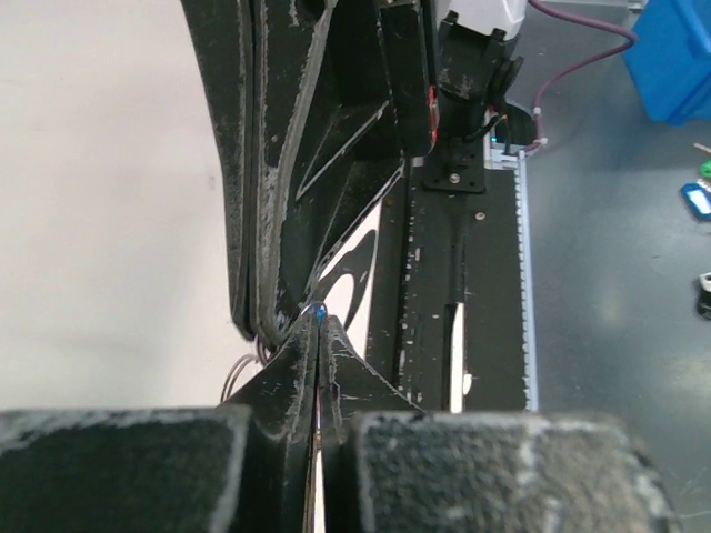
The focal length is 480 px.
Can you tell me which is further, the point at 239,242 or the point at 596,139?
the point at 596,139

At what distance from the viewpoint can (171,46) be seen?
660 mm

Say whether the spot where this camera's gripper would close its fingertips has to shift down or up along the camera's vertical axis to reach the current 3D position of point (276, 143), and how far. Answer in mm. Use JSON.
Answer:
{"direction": "up", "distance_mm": 48}

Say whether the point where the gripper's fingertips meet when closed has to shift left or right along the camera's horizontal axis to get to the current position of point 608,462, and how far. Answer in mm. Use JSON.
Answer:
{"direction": "right", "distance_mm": 29}

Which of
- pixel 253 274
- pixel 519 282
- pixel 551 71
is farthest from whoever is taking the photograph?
pixel 551 71

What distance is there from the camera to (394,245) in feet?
1.739

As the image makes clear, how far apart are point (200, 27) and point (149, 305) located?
0.420 m

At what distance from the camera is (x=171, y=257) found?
0.513 metres

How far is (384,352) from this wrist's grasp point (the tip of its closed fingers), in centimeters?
33.7

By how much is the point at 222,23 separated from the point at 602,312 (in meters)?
0.481

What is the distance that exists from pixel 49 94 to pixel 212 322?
0.415 meters

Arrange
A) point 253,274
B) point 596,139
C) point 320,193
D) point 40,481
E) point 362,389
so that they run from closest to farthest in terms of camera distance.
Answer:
1. point 40,481
2. point 362,389
3. point 253,274
4. point 320,193
5. point 596,139

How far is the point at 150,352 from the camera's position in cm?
46.5

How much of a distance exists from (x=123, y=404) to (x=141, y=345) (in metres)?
0.059

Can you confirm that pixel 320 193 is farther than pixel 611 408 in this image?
No

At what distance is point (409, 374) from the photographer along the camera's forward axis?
46.1 centimetres

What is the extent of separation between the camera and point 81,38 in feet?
2.178

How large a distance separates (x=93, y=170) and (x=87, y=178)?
0.013 meters

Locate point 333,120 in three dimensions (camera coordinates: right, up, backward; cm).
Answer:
(-0.7, 4.5, -14.6)

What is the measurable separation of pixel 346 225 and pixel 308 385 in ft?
0.226

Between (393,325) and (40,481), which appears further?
(393,325)

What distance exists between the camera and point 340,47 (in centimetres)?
13.9

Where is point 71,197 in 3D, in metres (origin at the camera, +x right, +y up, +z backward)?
(-0.338, 0.083, -0.544)

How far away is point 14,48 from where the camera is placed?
25.69 inches

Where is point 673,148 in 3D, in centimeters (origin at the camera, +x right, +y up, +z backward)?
(37.7, 14.1, -59.0)

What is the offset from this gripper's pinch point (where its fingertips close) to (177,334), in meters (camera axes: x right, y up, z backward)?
(-0.170, -0.051, -0.325)

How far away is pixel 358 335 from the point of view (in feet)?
1.590
